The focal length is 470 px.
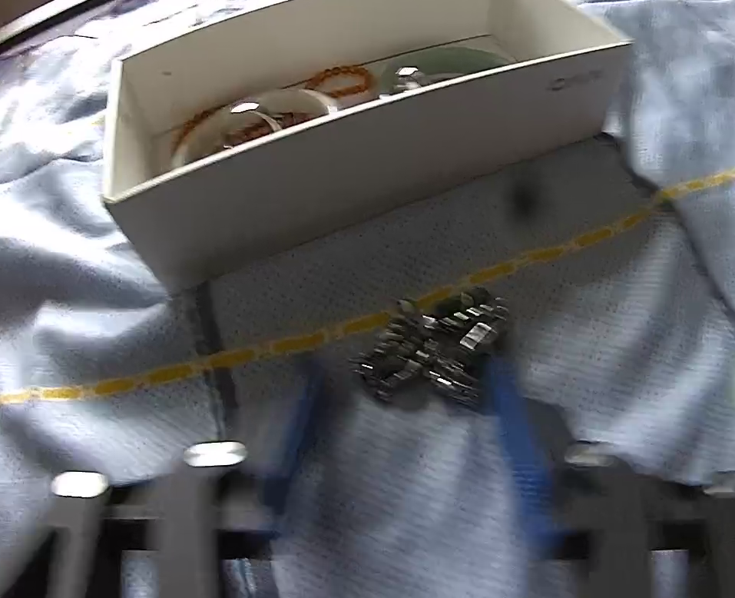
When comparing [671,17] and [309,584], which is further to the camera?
[671,17]

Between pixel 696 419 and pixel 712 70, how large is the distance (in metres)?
0.21

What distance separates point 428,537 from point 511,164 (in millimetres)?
130

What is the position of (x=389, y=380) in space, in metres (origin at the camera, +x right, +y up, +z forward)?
(0.006, -0.022, 0.128)

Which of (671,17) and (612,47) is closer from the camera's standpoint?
(612,47)

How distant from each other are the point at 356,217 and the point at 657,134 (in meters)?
0.14

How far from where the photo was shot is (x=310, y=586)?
101mm

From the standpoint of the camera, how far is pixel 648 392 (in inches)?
4.61

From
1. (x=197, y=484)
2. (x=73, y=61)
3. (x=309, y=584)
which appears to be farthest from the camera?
(x=73, y=61)

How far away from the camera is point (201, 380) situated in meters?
0.13

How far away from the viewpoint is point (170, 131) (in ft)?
0.64

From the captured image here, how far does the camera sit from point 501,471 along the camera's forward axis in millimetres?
113

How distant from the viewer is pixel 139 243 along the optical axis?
0.13 metres

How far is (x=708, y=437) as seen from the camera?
106 millimetres

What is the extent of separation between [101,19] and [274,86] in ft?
0.94

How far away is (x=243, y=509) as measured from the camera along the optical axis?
2.92 inches

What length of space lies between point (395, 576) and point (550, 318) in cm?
8.5

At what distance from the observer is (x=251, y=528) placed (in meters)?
0.07

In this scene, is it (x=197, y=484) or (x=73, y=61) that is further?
(x=73, y=61)

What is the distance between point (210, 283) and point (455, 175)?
0.09 metres

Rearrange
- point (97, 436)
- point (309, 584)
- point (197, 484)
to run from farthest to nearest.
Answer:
1. point (97, 436)
2. point (309, 584)
3. point (197, 484)

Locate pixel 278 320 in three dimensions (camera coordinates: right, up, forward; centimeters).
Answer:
(-2.7, -0.7, 14.0)

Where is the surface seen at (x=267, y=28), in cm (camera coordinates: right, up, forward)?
(-4.5, 11.4, 17.7)
